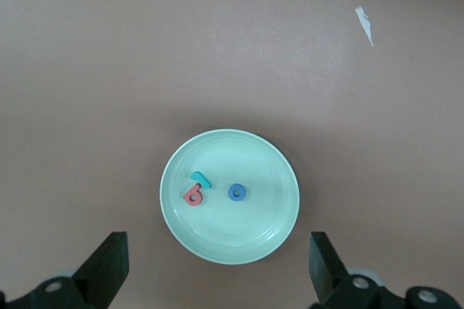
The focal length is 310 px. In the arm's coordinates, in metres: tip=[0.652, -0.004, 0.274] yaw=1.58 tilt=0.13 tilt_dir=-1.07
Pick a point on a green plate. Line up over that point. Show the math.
Green plate: at (223, 229)
Spot straight below the gripper: (253, 138)
Error right in the picture ≈ -0.047 m
Error up in the picture ≈ -0.142 m
Picture right, in the arm's axes = (cos(yaw), sin(yaw)) = (cos(1.58), sin(1.58)) = (-0.009, 1.000)
Picture up, in the arm's axes = (-sin(yaw), cos(yaw)) = (-1.000, -0.009)
Move = error right * picture right + error up * picture up = -0.047 * (-0.009, 1.000) + (-0.142) * (-1.000, -0.009) = (0.142, -0.046) m
Goal = tip + move = (0.652, -0.004) + (0.142, -0.046) = (0.794, -0.050) m
Length of the move = sqrt(0.142^2 + (-0.046)^2) = 0.149 m
Lined up already (within 0.02 m)? 0.149 >= 0.02, so no
